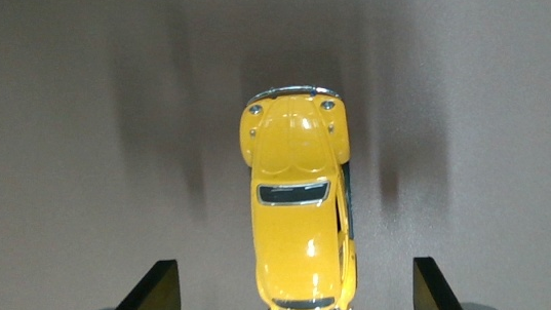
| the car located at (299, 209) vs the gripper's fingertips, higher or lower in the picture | higher |
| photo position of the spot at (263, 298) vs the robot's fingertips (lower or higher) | lower |
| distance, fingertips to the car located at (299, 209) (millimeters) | 36 |
